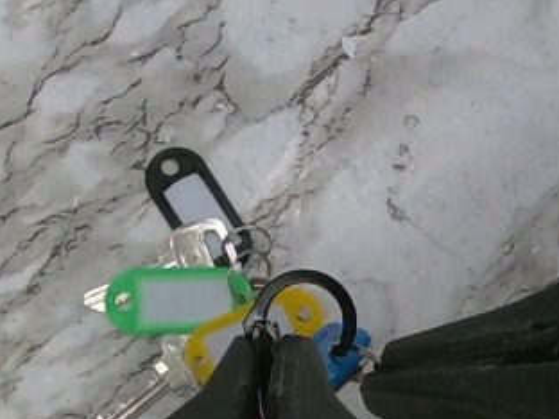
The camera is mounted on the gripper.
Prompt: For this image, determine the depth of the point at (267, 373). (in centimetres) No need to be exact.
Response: It's about 12 centimetres away.

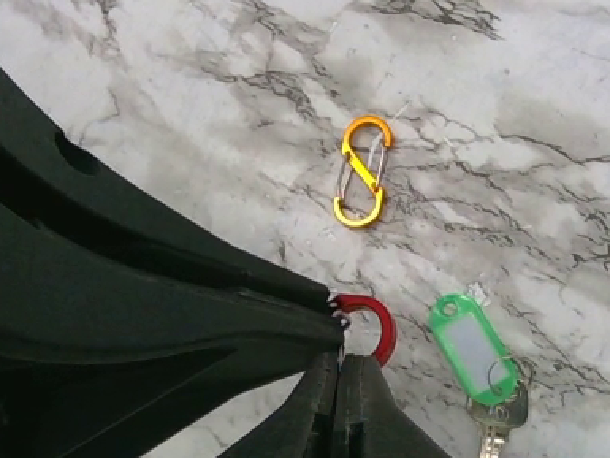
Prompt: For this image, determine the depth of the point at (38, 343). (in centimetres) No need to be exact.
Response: It's about 8 centimetres away.

